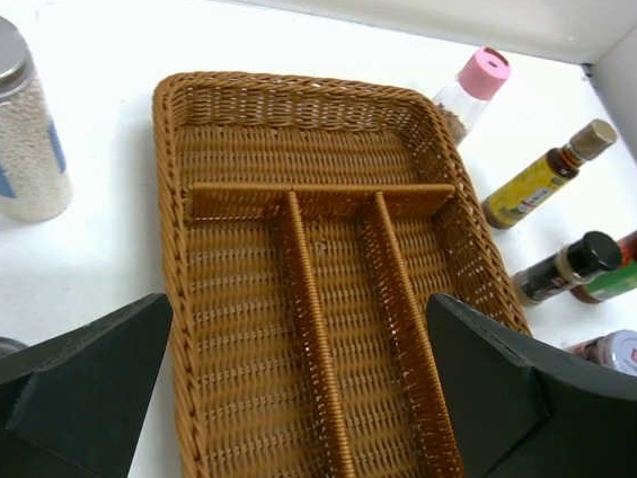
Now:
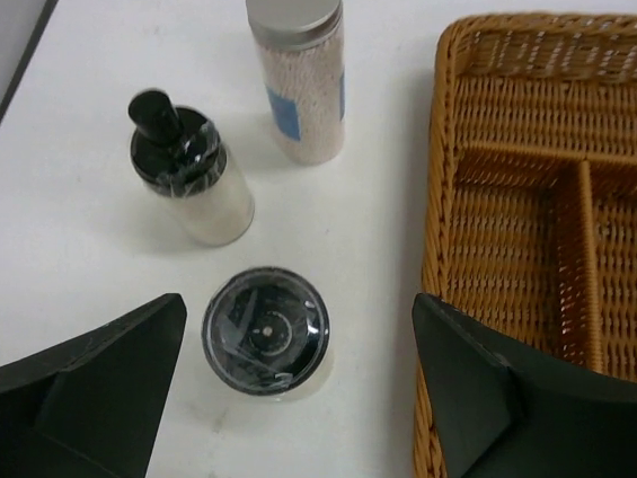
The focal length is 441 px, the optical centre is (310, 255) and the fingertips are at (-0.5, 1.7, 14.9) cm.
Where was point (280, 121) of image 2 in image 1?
out of view
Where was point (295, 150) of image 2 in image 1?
[13, 208]
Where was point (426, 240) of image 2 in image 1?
[165, 280]
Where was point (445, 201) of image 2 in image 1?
[179, 240]
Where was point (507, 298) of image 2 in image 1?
[255, 318]
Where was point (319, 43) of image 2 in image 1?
[9, 96]
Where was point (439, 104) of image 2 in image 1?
[160, 151]
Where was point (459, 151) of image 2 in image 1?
[186, 193]
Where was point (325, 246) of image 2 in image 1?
[65, 305]
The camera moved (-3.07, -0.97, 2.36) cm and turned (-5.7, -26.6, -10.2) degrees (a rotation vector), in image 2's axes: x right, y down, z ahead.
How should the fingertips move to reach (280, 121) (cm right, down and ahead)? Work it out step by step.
Match in image 1: out of view, so can't triangulate
Estimated depth ≈ 34.3 cm
Right of the camera = (x - centre x) · depth / focal length = (280 - 310) · 34.3 / 441 = -2.3 cm
Down from the camera = (y - centre y) · depth / focal length = (121 - 255) · 34.3 / 441 = -10.4 cm
From the fingertips = (right, down, depth) - fingertips = (-2.3, -10.4, 34.3) - (-0.5, 1.7, 14.9) = (-1.8, -12.1, 19.4) cm
Would the fingertips close on that exact spot? no
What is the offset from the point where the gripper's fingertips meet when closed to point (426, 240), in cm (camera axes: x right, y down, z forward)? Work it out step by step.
Match in image 1: (165, 280)
Lens distortion: small
Without the rotation = (165, 280) rotated by (5.7, 26.6, 10.2) degrees = (376, 228)
Parallax in x = 376 - 426 = -50 px
Pixels from centre = 376 - 310 = 66 px
Depth = (focal length · move right - pixels from centre · move ahead) / parallax = (441 · (-3.07) - 66 · 2.36) / (-50) = (-1353.87 - 155.76) / (-50) = -1509.63 / (-50) = 30.2 cm
Right of the camera = (x - centre x) · depth / focal length = (426 - 310) · 30.2 / 441 = 7.9 cm
Down from the camera = (y - centre y) · depth / focal length = (240 - 255) · 30.2 / 441 = -1.0 cm
From the fingertips = (right, down, depth) - fingertips = (7.9, -1.0, 30.2) - (-0.5, 1.7, 14.9) = (8.4, -2.7, 15.3) cm
Would the fingertips close on that exact spot? no
